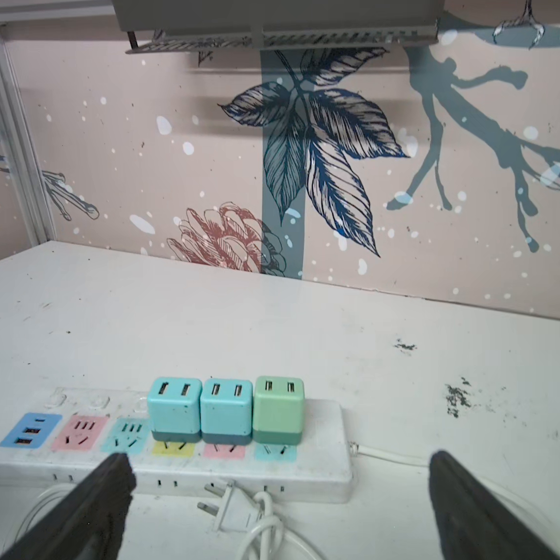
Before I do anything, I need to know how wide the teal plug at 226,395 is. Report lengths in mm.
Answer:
40mm
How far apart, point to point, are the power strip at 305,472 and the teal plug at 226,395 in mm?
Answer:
82mm
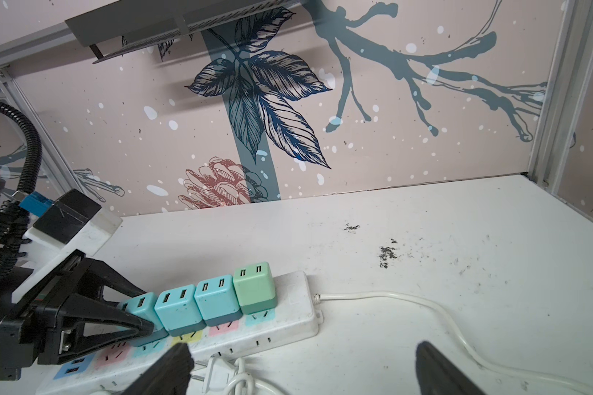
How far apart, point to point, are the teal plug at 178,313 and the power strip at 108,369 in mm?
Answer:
95mm
